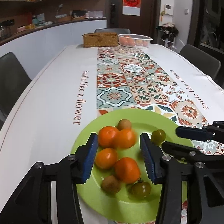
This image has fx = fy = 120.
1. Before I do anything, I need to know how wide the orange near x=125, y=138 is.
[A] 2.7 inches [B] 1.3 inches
B
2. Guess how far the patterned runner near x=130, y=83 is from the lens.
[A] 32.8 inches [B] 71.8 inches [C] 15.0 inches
C
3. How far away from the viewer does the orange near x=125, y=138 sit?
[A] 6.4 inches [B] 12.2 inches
A
